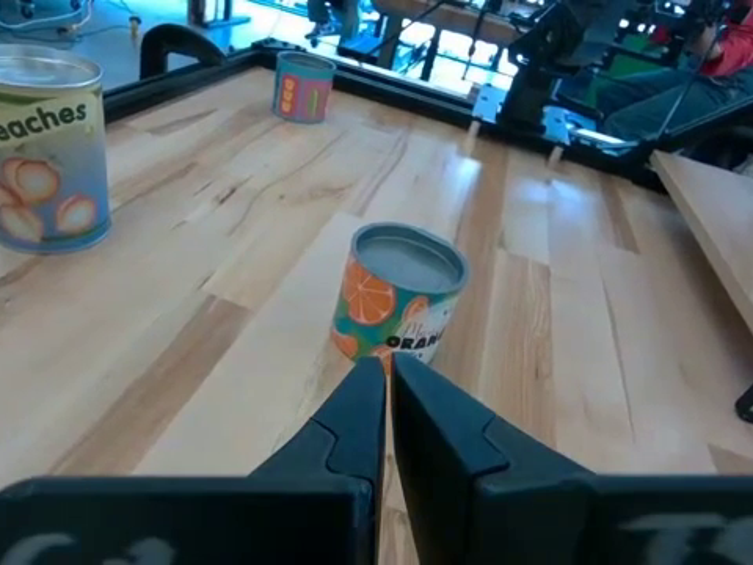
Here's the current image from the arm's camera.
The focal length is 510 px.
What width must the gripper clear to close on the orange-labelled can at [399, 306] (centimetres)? 5.9 centimetres
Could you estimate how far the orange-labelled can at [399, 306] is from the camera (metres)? 0.251 metres
